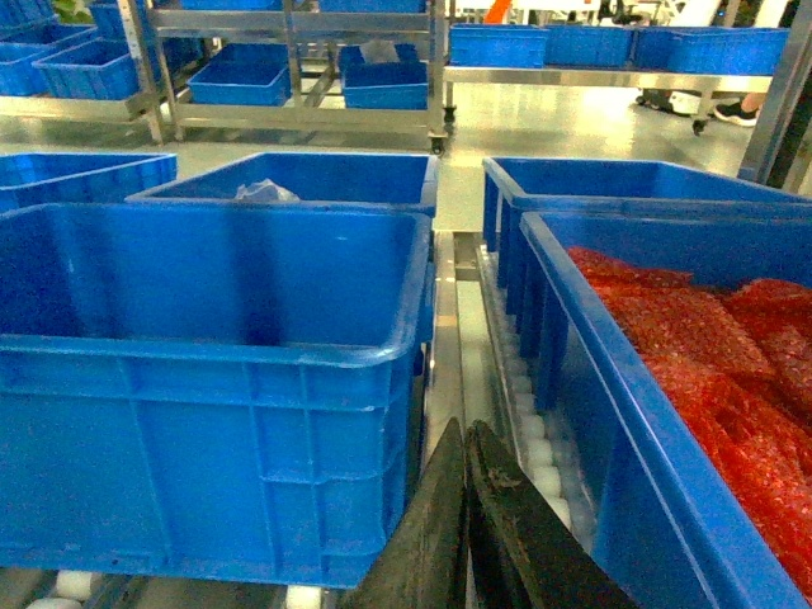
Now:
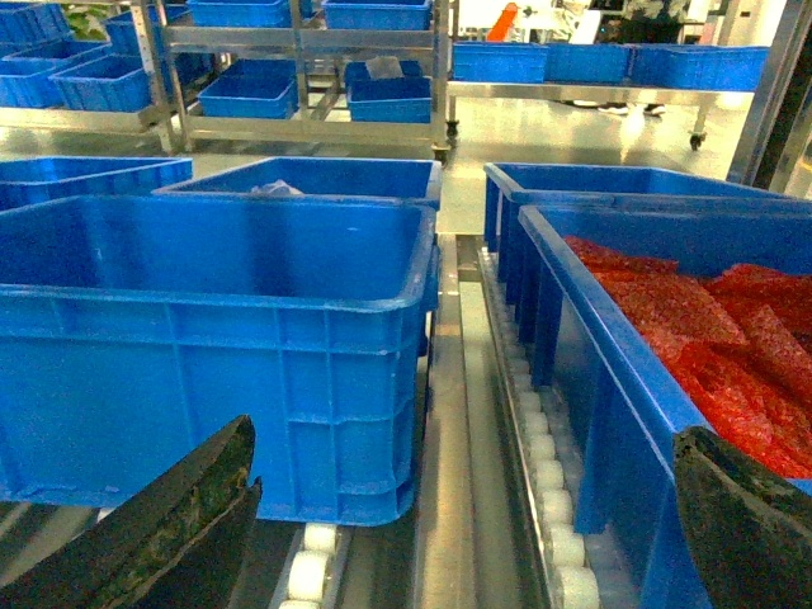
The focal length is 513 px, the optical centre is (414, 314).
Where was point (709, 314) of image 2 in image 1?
[729, 336]
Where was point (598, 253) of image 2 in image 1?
[606, 264]
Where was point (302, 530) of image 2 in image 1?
[284, 591]
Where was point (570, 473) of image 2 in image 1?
[577, 514]
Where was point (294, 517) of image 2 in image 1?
[275, 579]
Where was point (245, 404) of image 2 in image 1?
[215, 461]
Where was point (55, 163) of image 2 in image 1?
[33, 159]
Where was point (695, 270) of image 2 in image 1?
[710, 280]
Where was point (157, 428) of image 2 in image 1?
[119, 486]
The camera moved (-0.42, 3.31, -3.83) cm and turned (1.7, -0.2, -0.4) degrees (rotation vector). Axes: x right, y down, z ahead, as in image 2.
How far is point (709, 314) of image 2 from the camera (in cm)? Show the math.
Match in image 1: (729, 336)
Lens distortion: small
Without the rotation = (729, 336) rotated by (-1.7, 0.2, 0.4) degrees = (732, 354)
Shift in y = 354 - 314 = 40 px
Pixels from centre = 354 - 314 = 40 px
Depth = (focal length · move down - pixels from centre · move ahead) / shift = (513 · 3.31 - 40 · (-3.83)) / 40 = (1698.03 - (-153.2)) / 40 = 1851.23 / 40 = 46.3 cm
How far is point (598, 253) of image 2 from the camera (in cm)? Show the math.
Match in image 1: (606, 264)
Lens distortion: small
Without the rotation = (606, 264) rotated by (-1.7, 0.2, 0.4) degrees = (608, 281)
Shift in y = 281 - 253 = 28 px
Pixels from centre = 281 - 314 = -33 px
Depth = (focal length · move down - pixels from centre · move ahead) / shift = (513 · 3.31 - (-33) · (-3.83)) / 28 = (1698.03 - 126.39) / 28 = 1571.64 / 28 = 56.1 cm
